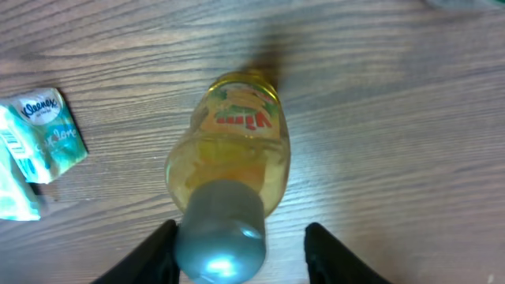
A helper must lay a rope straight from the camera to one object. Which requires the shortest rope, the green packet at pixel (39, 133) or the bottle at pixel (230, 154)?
the bottle
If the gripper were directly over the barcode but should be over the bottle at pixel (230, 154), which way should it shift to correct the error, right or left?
right
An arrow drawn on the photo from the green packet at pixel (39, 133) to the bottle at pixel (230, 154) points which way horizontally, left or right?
right
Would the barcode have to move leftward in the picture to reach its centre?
no
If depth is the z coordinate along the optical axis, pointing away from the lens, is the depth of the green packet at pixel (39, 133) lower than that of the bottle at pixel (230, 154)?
no
